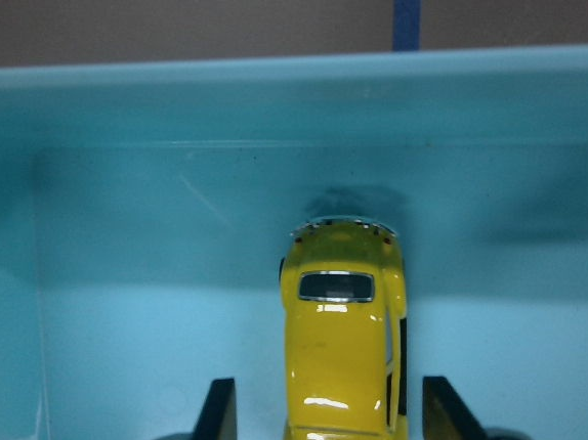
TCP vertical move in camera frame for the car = up
